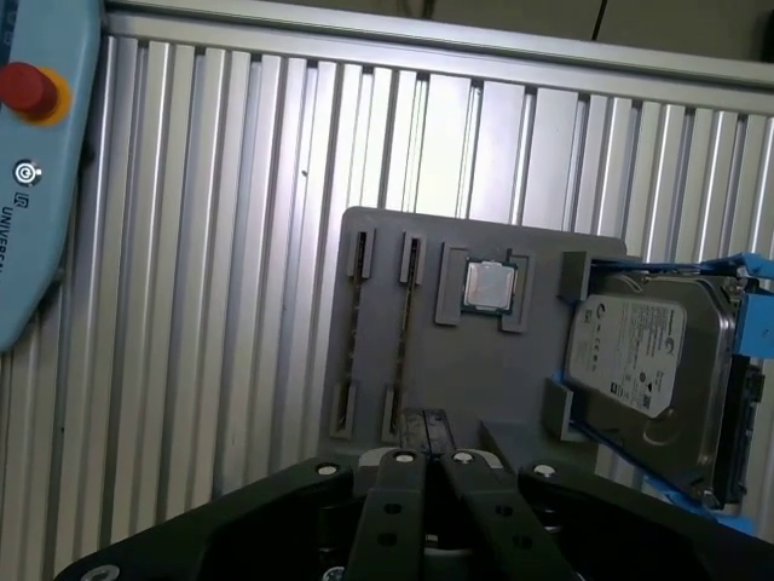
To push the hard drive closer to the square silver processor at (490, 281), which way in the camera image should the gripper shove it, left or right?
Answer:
left
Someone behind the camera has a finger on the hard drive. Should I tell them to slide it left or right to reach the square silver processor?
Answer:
left
